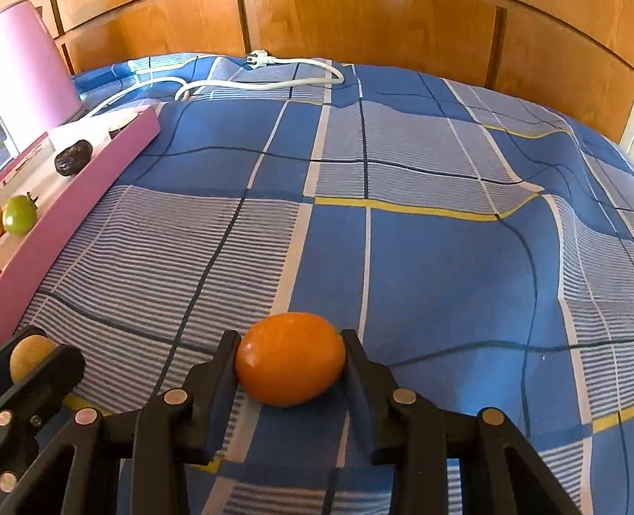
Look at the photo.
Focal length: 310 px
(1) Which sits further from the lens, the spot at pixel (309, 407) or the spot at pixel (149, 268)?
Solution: spot at pixel (149, 268)
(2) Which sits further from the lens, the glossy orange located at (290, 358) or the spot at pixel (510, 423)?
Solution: glossy orange located at (290, 358)
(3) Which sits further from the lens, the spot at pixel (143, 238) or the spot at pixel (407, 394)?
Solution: spot at pixel (143, 238)
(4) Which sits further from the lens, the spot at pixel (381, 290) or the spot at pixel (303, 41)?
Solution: spot at pixel (303, 41)
